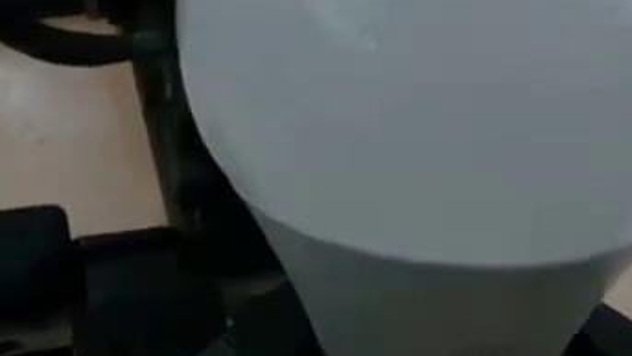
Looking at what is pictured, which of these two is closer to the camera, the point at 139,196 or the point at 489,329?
the point at 489,329

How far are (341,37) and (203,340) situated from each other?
0.095 metres

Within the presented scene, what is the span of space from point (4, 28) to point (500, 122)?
0.170 m

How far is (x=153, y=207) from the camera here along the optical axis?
284 mm

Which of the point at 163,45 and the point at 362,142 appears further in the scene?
the point at 163,45

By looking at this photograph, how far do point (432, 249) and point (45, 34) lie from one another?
0.167m

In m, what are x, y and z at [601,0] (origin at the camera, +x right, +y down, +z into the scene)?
(0.025, -0.015, 0.050)

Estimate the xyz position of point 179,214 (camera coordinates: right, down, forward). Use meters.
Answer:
(-0.035, 0.010, 0.158)

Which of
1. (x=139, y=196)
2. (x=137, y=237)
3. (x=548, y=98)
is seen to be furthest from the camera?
(x=139, y=196)

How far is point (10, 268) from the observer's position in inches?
5.03

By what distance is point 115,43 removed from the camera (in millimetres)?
183

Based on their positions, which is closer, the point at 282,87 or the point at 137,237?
the point at 282,87

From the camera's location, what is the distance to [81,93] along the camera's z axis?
379 millimetres

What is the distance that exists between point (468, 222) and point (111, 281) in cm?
10.2

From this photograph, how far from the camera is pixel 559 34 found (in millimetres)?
50

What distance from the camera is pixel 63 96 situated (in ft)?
1.228

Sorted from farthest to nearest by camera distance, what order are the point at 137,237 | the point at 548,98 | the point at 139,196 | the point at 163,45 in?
1. the point at 139,196
2. the point at 163,45
3. the point at 137,237
4. the point at 548,98

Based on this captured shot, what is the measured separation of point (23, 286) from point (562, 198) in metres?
0.113

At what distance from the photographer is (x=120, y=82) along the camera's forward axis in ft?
1.291

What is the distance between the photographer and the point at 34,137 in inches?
13.18

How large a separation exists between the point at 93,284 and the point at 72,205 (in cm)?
16.4

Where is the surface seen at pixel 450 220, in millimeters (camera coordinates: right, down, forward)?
(12, 4, 54)

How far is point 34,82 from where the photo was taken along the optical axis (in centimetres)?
39.0
